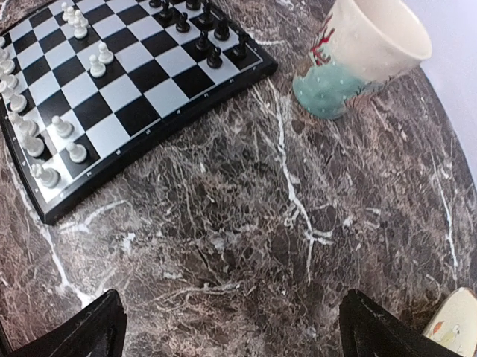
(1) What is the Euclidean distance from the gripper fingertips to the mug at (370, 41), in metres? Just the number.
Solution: 0.189
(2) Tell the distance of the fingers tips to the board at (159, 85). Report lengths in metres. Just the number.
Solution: 0.206
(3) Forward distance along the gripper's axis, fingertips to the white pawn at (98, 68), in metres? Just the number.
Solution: 0.174
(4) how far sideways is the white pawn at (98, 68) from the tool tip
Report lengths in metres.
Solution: left: 0.131
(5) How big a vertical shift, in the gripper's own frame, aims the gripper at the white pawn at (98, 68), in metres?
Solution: up: 0.094
